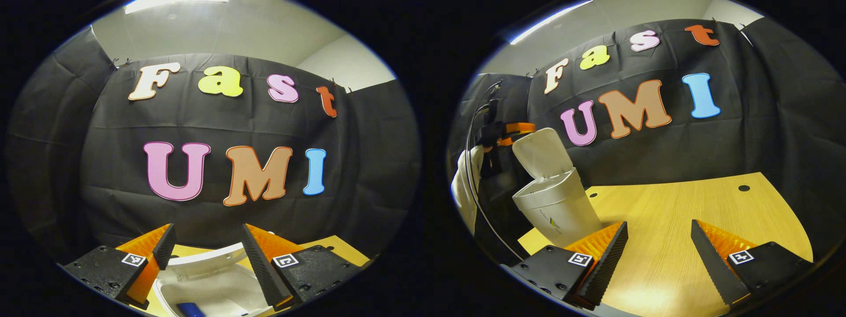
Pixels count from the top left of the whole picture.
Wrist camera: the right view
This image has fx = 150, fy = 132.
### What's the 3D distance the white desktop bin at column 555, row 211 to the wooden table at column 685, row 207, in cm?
43.5

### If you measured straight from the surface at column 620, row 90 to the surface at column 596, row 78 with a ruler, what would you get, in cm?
20.9

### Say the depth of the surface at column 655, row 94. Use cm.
68.5

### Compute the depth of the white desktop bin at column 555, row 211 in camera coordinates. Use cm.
29.6

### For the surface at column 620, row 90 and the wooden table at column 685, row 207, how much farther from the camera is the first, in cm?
25.5

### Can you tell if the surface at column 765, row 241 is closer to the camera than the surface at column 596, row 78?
Yes.

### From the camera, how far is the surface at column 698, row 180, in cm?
66.4

